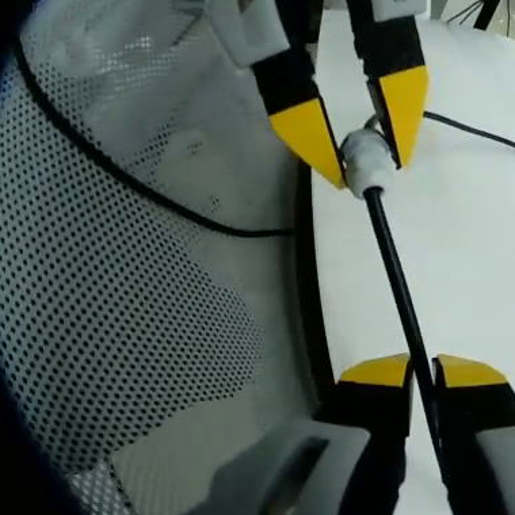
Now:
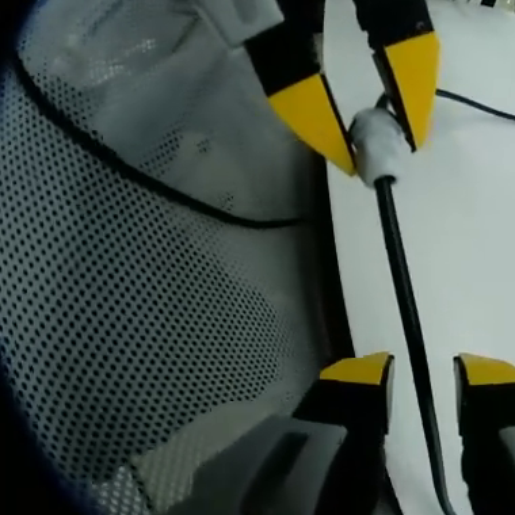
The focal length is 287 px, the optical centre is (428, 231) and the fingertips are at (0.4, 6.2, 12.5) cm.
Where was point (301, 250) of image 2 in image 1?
[280, 260]
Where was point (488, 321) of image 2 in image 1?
[465, 329]
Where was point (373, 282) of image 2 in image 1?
[351, 291]
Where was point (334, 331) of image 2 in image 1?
[311, 338]
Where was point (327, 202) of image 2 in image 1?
[309, 212]
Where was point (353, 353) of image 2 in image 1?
[328, 359]
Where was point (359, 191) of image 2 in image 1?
[348, 202]
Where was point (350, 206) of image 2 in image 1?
[333, 216]
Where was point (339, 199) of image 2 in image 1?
[321, 209]
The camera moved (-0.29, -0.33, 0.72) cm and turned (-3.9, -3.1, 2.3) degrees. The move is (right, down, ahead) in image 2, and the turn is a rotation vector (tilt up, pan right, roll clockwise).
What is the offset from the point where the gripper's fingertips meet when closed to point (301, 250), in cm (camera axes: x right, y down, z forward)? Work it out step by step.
In image 1: (280, 260)
Lens distortion: too large to triangulate
Depth ~ 19.8 cm
Right of the camera ~ -9.4 cm
Down from the camera ~ 1.4 cm
Offset = (right, down, depth) - fingertips = (-9.4, 1.4, 19.8) - (0.4, 6.2, 12.5) = (-9.8, -4.8, 7.3) cm
Would closing now pinch that exact spot? no
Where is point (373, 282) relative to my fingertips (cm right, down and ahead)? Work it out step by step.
In image 1: (351, 291)
Lens distortion: small
Corrected for the turn = (351, 291) rotated by (3.9, 3.1, -2.3) degrees = (370, 273)
Parallax in y = 273 - 282 = -9 px, too small to triangulate
Depth ~ 19.5 cm
Right of the camera = (x - centre x) * depth / focal length = (373 - 428) * 19.5 / 287 = -3.7 cm
Down from the camera = (y - centre y) * depth / focal length = (282 - 231) * 19.5 / 287 = 3.5 cm
Offset = (right, down, depth) - fingertips = (-3.7, 3.5, 19.5) - (0.4, 6.2, 12.5) = (-4.1, -2.7, 7.0) cm
Would closing now pinch that exact spot? no
